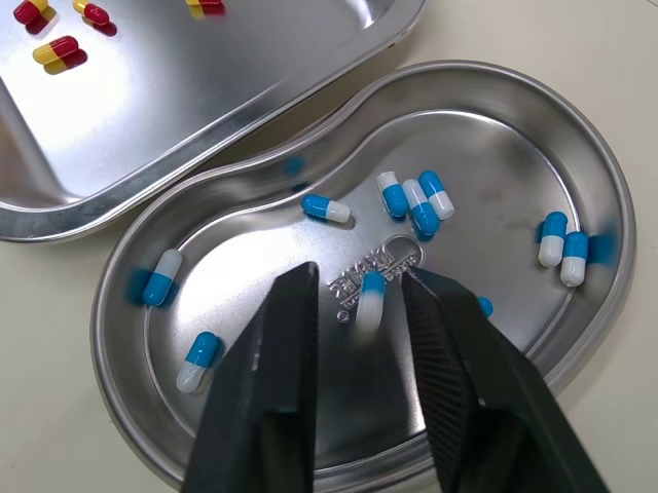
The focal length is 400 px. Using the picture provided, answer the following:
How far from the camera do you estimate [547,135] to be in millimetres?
149

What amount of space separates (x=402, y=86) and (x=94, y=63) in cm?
14.9

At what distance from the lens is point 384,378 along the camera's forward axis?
0.431 feet

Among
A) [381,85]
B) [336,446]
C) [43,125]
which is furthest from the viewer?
[43,125]

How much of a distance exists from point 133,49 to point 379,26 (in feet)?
0.398

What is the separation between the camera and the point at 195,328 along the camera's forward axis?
140mm

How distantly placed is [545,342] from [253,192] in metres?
0.111

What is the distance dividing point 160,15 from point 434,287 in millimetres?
201

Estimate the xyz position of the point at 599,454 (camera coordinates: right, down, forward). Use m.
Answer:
(0.082, 0.063, 0.121)

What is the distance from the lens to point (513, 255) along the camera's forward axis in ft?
0.471

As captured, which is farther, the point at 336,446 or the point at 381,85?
the point at 381,85

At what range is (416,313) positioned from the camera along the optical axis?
95 mm

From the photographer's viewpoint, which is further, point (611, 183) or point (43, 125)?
point (43, 125)

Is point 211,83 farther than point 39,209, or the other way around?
point 211,83

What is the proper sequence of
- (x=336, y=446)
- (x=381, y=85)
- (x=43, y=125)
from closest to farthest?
(x=336, y=446) → (x=381, y=85) → (x=43, y=125)

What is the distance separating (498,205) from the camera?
151 mm

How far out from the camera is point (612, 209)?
12.8 cm

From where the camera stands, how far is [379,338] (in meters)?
0.137

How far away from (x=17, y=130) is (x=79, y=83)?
3.4 cm

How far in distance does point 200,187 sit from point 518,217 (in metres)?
0.115

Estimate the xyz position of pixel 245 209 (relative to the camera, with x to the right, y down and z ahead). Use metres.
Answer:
(-0.032, -0.015, 0.153)

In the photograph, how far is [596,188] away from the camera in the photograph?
5.31 inches

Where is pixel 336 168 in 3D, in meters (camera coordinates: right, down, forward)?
(0.003, -0.032, 0.160)
